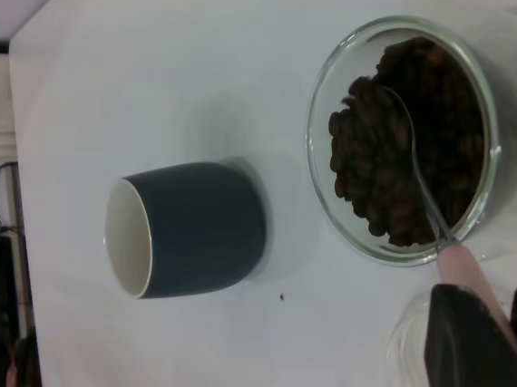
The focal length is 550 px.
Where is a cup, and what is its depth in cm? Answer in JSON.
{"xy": [185, 224], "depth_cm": 34.7}
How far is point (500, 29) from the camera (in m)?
0.24
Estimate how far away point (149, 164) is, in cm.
53.2
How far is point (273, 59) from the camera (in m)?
0.37
